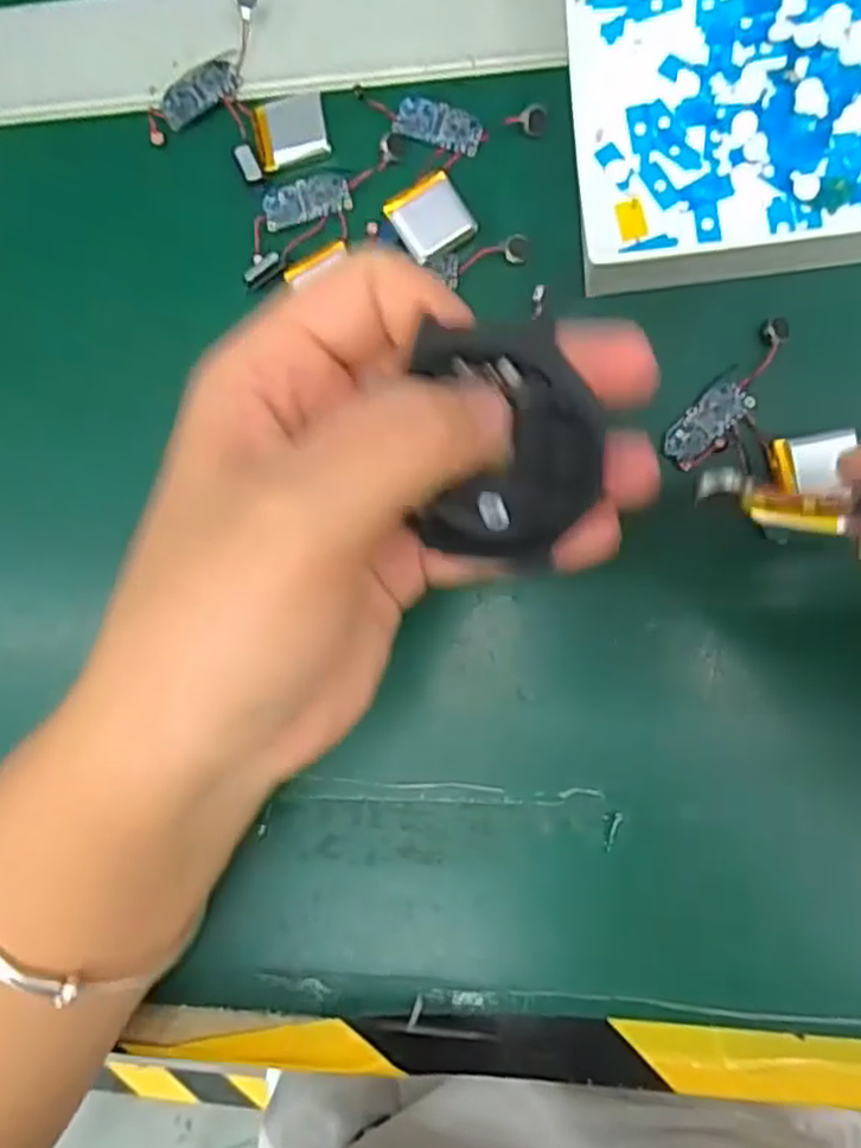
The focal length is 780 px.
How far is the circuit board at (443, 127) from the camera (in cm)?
24.1
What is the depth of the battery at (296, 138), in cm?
24.8
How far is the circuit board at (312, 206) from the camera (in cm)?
24.7
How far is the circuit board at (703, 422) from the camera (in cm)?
22.5
